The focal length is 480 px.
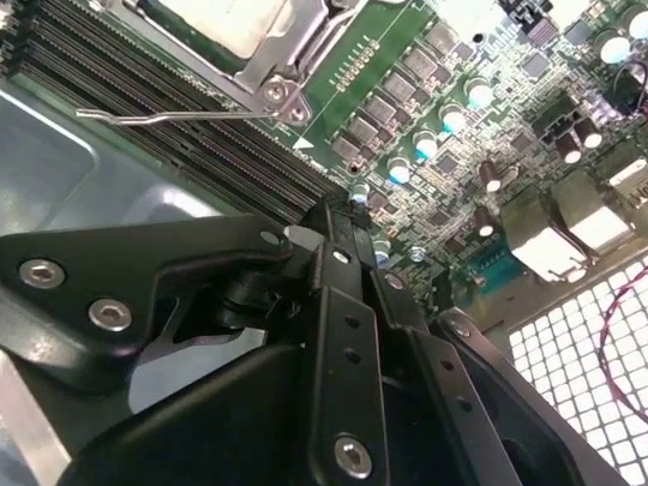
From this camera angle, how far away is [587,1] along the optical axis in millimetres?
136

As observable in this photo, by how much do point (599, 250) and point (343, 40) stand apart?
11.8 centimetres

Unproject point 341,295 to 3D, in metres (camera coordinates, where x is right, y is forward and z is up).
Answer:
(0.003, 0.098, -0.011)

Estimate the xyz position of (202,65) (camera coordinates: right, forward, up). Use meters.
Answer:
(-0.045, 0.174, 0.066)

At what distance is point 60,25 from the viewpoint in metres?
0.170

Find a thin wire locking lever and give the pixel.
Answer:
[171, 117]

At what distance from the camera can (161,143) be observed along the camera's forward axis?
0.198m

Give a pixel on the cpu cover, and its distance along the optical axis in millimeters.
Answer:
[310,36], 161 millimeters

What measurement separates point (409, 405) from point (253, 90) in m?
0.130

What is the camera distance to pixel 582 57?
161 millimetres

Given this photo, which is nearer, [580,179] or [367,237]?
[367,237]

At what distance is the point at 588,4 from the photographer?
13.6 cm

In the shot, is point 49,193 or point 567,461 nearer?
point 567,461

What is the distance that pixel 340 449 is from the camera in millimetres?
63

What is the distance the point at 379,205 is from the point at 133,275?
0.142 metres

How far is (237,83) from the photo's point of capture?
17.7 centimetres

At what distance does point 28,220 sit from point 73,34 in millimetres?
71

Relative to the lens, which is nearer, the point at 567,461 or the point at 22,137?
the point at 567,461

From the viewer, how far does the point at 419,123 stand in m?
0.182
